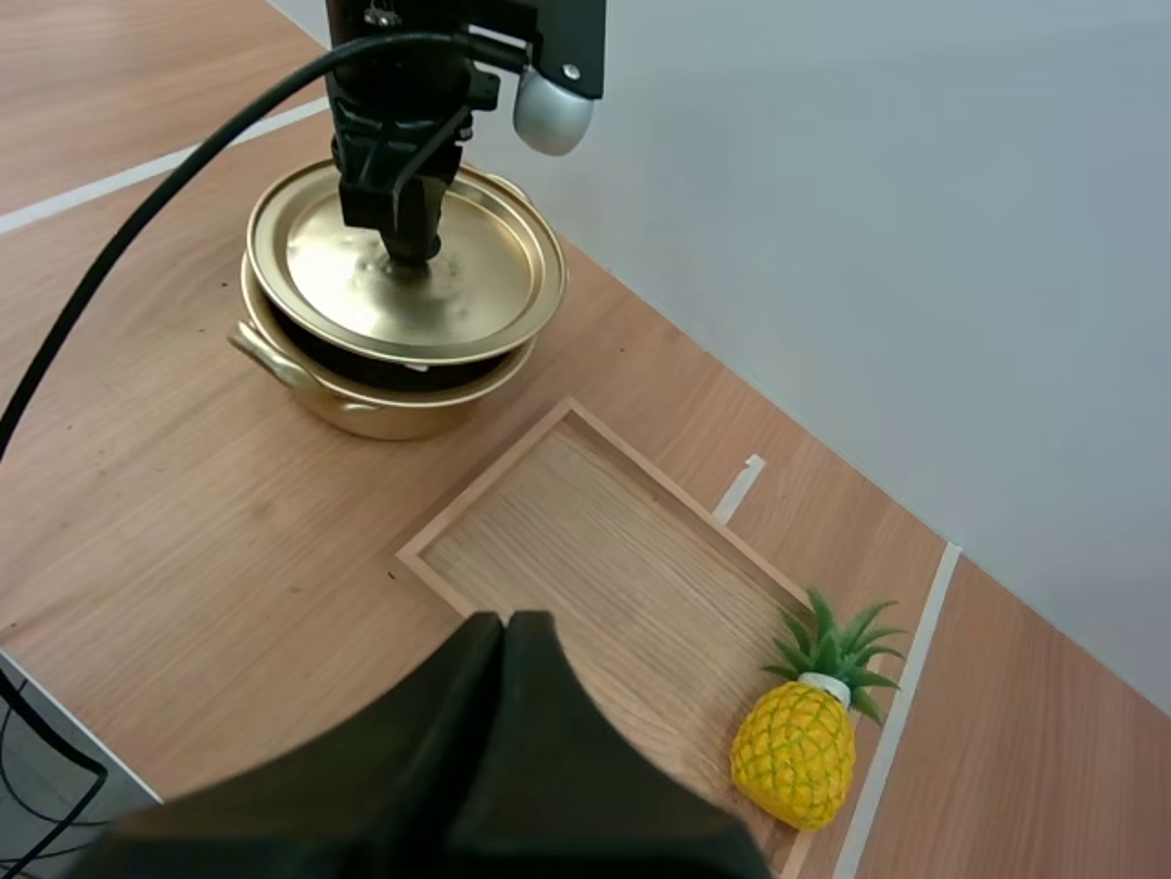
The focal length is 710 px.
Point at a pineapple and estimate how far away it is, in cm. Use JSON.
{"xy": [794, 740], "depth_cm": 34.9}
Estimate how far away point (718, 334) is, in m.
0.557
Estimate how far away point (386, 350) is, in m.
0.349
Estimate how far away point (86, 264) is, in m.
0.421
